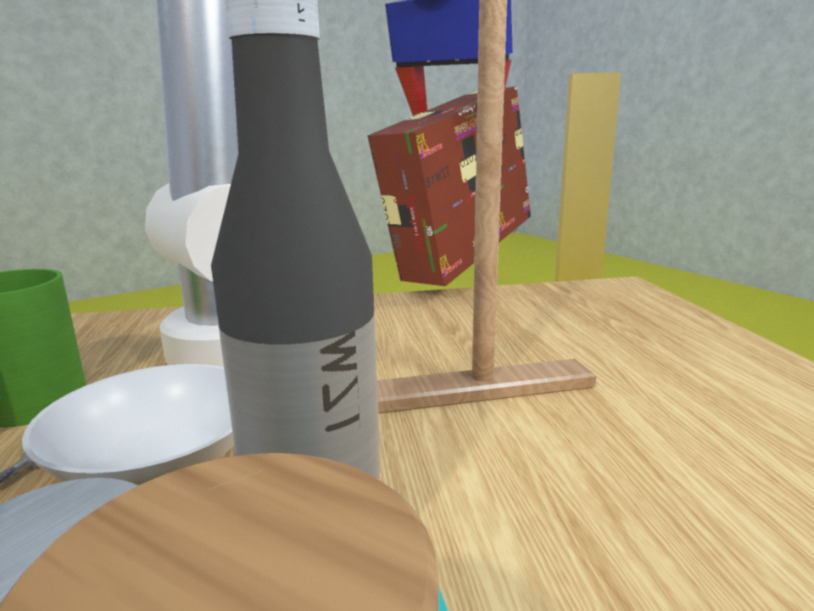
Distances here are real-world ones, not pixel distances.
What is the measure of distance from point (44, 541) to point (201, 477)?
0.456 ft

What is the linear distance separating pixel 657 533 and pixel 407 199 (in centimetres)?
37.9

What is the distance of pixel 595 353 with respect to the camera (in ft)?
1.534

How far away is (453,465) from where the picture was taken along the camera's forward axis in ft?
1.056

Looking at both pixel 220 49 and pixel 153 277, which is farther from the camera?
pixel 153 277

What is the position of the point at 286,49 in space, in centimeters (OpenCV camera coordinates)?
(-3.8, -8.1, 18.1)

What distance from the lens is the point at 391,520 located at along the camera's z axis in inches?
4.53

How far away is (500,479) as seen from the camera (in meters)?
0.309

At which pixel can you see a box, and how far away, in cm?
(444, 186), 56.1 cm

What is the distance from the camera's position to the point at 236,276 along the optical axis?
191 mm

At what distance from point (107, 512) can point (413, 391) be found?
0.273 meters

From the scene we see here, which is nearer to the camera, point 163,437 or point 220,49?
point 163,437

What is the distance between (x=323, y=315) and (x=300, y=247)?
0.025 m

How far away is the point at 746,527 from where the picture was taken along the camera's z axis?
0.886 ft

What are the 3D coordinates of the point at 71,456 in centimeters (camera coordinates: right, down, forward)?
(-18.7, 8.4, 31.6)

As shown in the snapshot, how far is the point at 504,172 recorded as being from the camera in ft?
2.136

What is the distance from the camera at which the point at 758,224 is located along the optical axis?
10.466ft

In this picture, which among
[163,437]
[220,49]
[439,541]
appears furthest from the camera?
[220,49]
